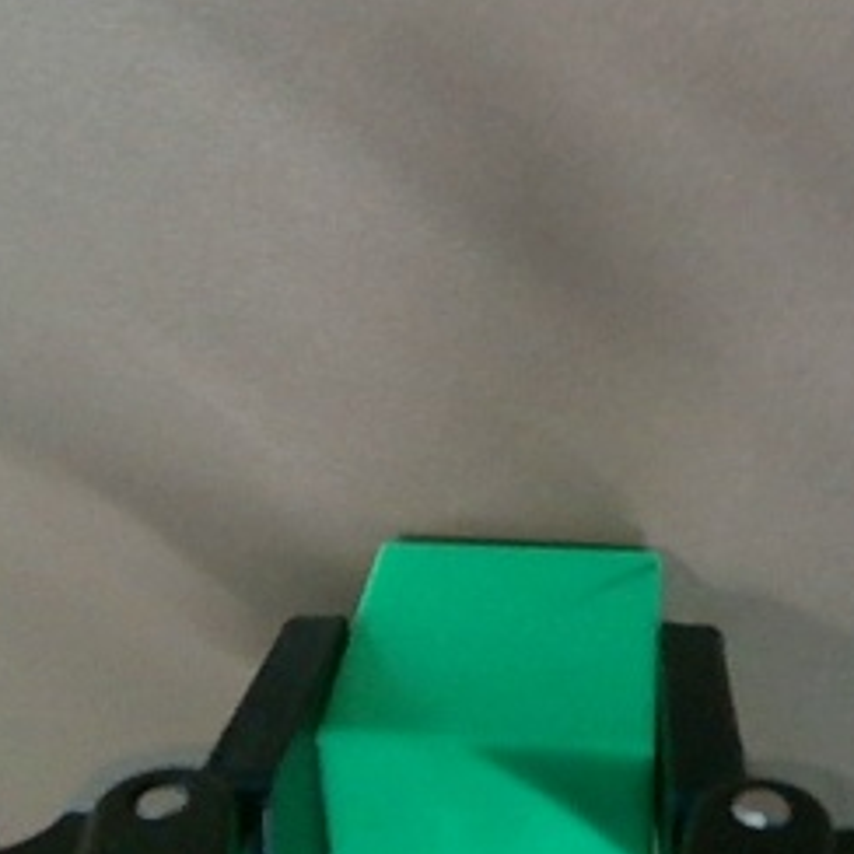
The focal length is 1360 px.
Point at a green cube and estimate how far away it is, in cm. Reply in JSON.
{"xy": [491, 768], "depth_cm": 12.8}
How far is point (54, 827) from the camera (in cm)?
12.1
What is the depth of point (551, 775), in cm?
12.8
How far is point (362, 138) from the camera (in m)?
0.142
